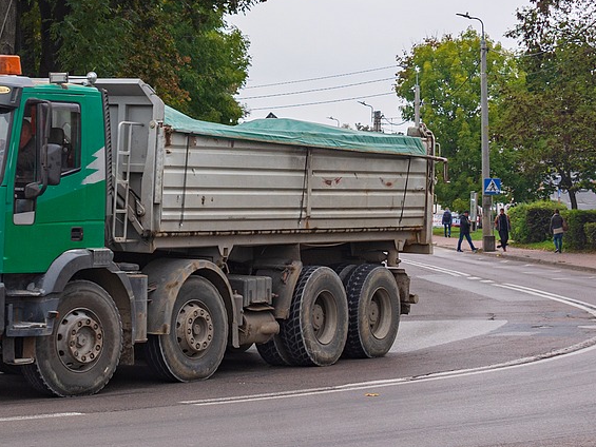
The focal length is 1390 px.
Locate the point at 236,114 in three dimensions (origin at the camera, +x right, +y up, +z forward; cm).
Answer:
(-278, 497, 6330)

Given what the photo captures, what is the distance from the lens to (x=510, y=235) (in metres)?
65.3

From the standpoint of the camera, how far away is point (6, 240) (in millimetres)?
12252

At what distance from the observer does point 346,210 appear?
1720 centimetres

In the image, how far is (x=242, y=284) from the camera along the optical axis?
15.5m

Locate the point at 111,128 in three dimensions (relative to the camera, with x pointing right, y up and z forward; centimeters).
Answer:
(-186, 95, 1374)

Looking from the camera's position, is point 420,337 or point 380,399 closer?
point 380,399

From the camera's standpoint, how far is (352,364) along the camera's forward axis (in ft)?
55.8

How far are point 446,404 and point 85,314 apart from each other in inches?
136

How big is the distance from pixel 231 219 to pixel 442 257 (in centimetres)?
3634

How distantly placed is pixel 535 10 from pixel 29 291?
4201 cm

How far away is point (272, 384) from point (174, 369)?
105cm

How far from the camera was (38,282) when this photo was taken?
12676mm

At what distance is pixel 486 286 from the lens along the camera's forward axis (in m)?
33.3

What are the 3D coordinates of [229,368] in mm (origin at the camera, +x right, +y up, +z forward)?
(-805, -1684, 16364)

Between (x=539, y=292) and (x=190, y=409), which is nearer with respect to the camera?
(x=190, y=409)

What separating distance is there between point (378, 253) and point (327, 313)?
1.61 metres

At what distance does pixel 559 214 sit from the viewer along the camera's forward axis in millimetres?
53116

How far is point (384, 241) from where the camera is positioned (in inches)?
725

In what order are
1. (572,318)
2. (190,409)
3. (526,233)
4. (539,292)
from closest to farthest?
(190,409) < (572,318) < (539,292) < (526,233)

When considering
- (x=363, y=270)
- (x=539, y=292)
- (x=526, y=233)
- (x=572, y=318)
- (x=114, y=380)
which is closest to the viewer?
(x=114, y=380)

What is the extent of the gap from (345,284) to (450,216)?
62.5 m

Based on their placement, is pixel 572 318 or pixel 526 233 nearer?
pixel 572 318
